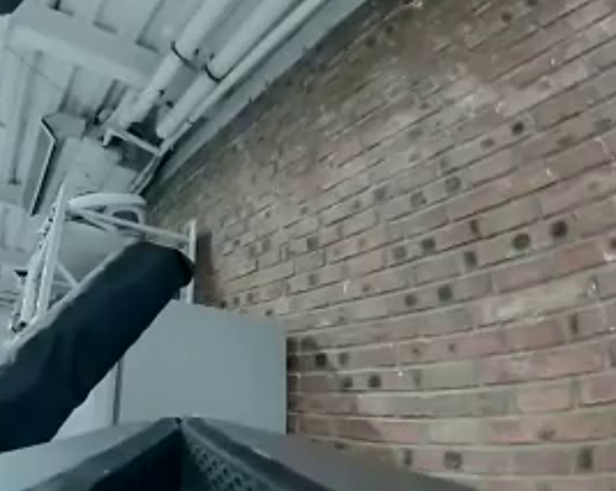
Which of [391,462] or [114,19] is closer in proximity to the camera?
[391,462]

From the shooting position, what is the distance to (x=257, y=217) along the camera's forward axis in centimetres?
132.8

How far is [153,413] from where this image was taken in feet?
2.031

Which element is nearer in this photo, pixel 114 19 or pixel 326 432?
pixel 326 432

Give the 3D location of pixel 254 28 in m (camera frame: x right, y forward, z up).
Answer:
(-0.150, 1.173, 0.798)

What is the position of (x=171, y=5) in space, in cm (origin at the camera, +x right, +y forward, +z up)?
(-56.3, 138.1, 115.7)

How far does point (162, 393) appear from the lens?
650mm

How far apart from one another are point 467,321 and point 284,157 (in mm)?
834

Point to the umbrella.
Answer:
(65, 340)

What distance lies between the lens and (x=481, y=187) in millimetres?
811

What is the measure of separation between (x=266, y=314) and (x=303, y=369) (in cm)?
24.0

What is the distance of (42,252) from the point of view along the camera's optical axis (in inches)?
48.81

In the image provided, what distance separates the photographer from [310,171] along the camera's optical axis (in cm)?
119.4

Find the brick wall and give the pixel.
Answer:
(596,238)

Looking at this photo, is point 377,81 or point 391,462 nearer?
point 391,462

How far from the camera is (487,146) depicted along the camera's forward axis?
0.817 meters

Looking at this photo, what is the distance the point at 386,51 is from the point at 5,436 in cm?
126.5

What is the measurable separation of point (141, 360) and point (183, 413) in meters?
0.153

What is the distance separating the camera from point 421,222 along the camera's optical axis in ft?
2.932
